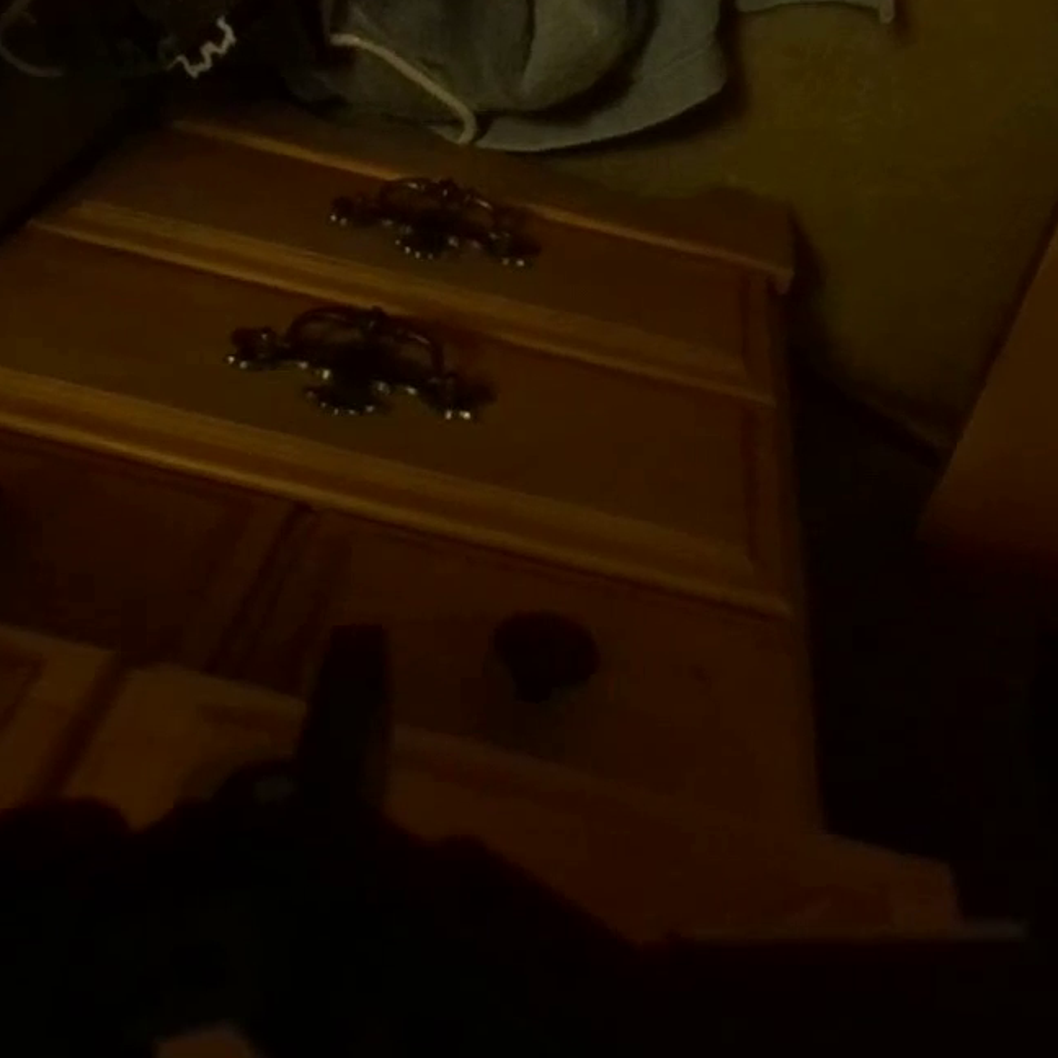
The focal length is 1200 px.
In reality, the round dark knob at (547, 652) is 28mm wide.
